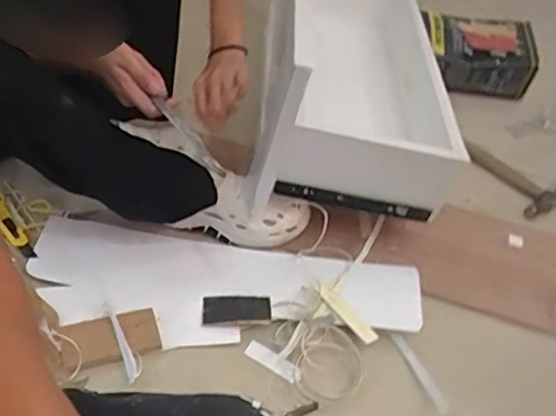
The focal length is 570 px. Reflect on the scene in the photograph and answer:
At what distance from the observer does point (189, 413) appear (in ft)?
1.68

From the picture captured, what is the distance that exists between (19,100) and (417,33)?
720 millimetres

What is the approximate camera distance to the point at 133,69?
734 mm

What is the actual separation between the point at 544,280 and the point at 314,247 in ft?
1.21

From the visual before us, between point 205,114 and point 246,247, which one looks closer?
point 205,114

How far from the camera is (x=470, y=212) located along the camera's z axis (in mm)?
1047

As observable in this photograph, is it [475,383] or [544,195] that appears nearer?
[475,383]

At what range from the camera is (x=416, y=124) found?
1.13m

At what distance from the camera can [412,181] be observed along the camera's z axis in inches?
34.03

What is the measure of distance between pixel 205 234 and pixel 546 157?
73.4cm

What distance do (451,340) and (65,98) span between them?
2.089 ft

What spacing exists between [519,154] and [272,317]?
72.4 centimetres

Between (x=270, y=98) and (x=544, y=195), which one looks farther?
(x=544, y=195)

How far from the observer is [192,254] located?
0.90 meters

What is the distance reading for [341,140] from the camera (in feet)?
2.72

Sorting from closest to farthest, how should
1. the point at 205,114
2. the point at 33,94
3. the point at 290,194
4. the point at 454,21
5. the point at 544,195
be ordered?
the point at 33,94 < the point at 205,114 < the point at 290,194 < the point at 544,195 < the point at 454,21

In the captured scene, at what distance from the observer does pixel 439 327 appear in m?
0.87

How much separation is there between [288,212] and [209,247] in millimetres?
138

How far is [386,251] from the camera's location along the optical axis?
955mm

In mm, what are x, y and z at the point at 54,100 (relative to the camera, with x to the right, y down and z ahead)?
(-283, -135, 715)

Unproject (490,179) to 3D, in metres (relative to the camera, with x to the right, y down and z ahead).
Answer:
(0.366, -0.042, 1.081)

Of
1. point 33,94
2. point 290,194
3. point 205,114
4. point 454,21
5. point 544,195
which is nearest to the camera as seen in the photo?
point 33,94

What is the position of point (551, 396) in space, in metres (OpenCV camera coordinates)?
(0.375, 0.266, 0.818)
